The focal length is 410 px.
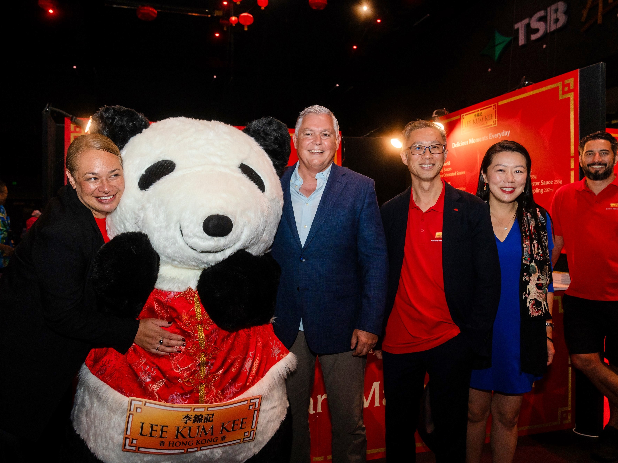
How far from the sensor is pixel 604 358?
2926 mm

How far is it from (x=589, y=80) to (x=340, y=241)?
108 inches

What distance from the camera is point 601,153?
269 centimetres

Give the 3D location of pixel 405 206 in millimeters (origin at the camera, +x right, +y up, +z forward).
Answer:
(441, 114, 1908)

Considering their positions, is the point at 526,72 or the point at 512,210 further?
the point at 526,72

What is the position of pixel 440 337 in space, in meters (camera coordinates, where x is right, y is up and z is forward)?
(0.55, -0.45, 1.76)

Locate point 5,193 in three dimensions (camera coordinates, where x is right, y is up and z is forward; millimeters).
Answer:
(-3732, 466, 4940)

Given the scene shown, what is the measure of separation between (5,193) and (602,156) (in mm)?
6001

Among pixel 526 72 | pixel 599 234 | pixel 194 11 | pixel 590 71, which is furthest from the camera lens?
pixel 194 11

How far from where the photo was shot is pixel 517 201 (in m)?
2.03

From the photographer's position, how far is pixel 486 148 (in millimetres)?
4758

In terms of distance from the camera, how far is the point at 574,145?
3.52m

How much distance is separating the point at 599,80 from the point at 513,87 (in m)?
2.98

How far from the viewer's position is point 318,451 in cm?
233

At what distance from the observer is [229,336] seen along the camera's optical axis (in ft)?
4.10

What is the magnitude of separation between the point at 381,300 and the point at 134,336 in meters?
0.96

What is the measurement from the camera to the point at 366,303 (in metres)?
1.70

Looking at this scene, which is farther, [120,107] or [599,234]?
[599,234]

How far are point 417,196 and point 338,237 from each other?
458 mm

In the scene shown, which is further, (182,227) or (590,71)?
(590,71)

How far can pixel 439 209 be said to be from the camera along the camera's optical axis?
6.04 ft

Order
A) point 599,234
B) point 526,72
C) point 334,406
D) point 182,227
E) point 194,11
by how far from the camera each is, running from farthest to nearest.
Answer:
point 194,11
point 526,72
point 599,234
point 334,406
point 182,227

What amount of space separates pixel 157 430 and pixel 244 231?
0.58 meters
